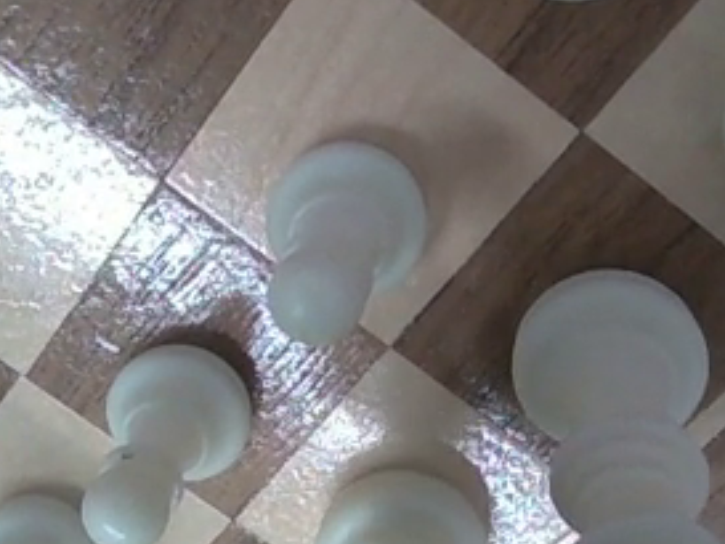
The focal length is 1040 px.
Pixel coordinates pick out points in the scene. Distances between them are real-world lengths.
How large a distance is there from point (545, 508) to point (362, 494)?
21mm

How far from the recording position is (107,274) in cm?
11.3

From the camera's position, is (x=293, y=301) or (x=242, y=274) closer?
(x=293, y=301)

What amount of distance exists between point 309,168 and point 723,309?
0.144ft

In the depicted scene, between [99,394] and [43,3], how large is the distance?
44 millimetres

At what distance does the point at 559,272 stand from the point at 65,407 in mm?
58

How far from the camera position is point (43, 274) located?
114 mm

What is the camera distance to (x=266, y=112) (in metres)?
0.103

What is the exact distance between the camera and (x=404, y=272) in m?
0.103

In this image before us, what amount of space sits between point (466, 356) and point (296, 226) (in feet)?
0.085

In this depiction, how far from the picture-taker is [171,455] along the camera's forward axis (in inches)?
4.10

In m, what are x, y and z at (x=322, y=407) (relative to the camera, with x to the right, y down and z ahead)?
(-0.004, 0.015, 0.116)

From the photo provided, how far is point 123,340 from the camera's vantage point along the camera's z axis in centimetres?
11.6

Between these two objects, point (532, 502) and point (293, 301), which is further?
point (532, 502)

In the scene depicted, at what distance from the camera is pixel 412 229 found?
10.1cm

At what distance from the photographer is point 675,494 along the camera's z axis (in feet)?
0.293

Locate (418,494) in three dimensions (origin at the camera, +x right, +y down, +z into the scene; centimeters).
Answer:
(0.6, 2.4, 11.4)

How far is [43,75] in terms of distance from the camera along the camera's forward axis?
105 millimetres

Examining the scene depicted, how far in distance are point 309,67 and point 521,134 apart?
2.2 centimetres

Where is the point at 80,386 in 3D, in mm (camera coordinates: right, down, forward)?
(-32, 13, 119)
